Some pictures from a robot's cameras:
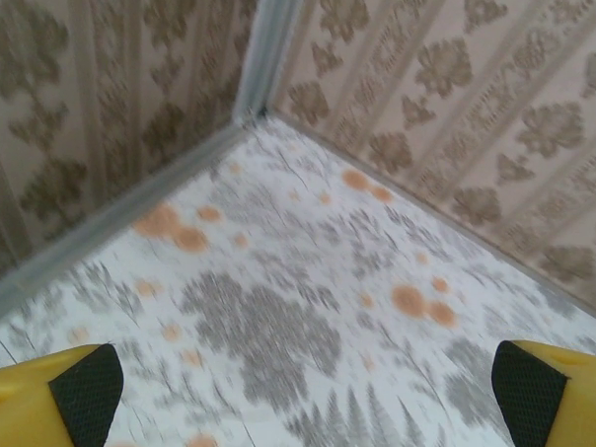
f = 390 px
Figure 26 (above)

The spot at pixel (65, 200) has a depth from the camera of 376mm.
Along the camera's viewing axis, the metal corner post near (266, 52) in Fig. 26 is 514mm out.
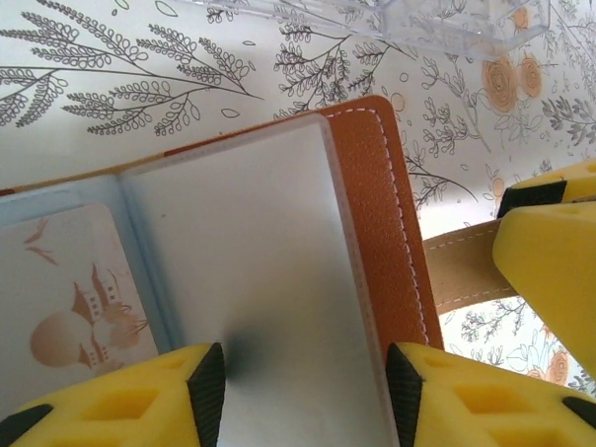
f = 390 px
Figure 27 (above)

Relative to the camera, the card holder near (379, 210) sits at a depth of 92mm.
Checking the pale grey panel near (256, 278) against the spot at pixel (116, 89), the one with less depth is the pale grey panel near (256, 278).
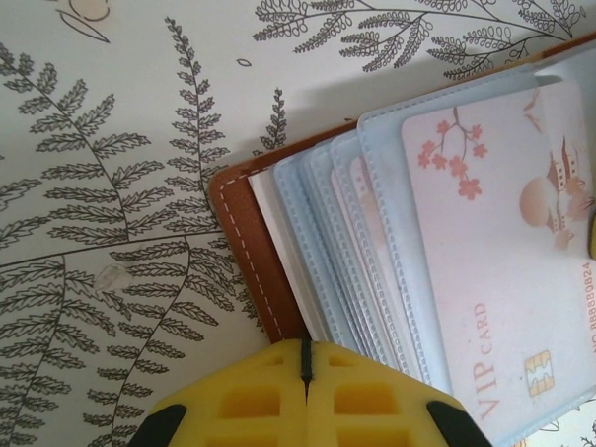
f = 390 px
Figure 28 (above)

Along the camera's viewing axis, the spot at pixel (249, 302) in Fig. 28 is 94mm out.
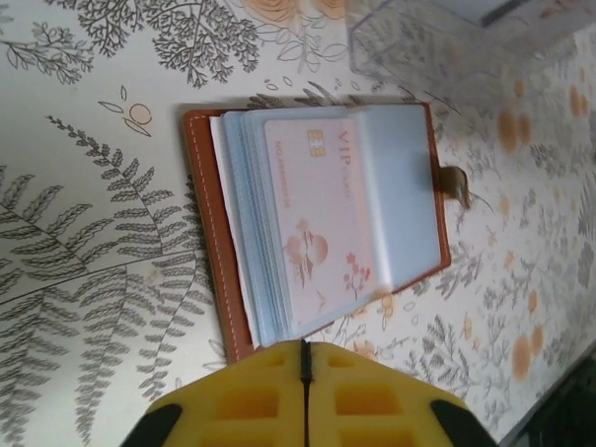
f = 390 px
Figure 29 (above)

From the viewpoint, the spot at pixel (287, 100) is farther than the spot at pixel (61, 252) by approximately 59mm.
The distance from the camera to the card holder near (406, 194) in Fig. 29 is 210mm.
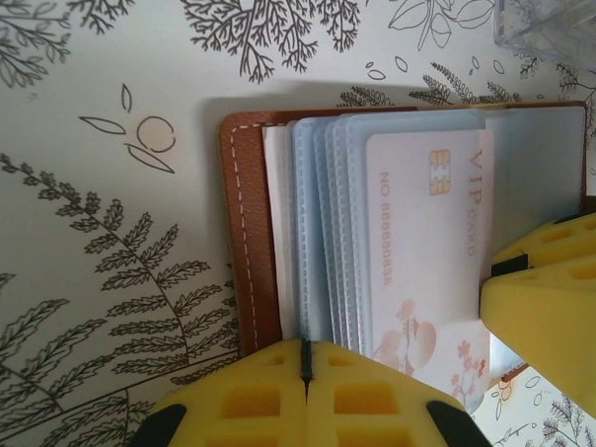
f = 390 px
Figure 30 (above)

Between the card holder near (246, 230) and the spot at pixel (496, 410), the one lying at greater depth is the spot at pixel (496, 410).
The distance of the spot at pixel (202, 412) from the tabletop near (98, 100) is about 59mm.
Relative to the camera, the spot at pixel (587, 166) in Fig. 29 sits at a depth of 499mm.
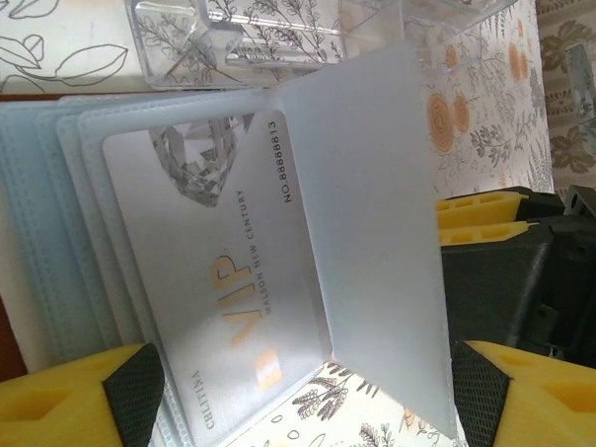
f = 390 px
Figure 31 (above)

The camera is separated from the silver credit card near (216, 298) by 106mm.
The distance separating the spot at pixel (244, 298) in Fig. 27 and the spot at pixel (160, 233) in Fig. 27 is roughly 30mm.
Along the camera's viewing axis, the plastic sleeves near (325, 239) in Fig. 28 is 86mm out.
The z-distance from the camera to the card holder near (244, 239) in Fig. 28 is 89mm.
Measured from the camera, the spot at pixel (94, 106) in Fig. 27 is 108mm away.
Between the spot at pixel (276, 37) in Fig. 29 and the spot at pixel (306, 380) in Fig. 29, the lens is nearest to the spot at pixel (306, 380) in Fig. 29.
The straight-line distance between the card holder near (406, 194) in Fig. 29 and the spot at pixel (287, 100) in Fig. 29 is 83mm.
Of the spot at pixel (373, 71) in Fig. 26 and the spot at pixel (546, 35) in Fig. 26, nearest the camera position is the spot at pixel (546, 35) in Fig. 26.
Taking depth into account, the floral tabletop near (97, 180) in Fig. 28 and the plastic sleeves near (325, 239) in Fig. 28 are 51mm apart.
